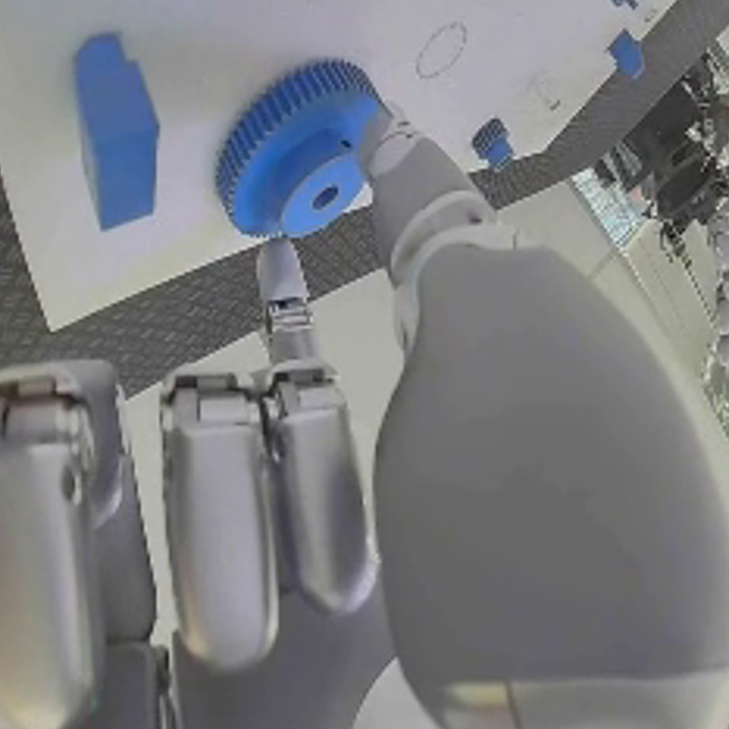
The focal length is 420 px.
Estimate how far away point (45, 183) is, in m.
0.081
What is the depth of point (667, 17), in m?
0.283
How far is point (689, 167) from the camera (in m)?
1.422
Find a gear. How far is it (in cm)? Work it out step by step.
Position in the image: (295, 145)
Endpoints: (233, 223), (370, 86)
Apparent size = √((370 - 233)² + (223 - 86)²) = 194 px
Physical size ≈ 5.5 cm
Distance = focal length × physical size / apparent size = 420 × 5.5 / 194 = 11.9 cm
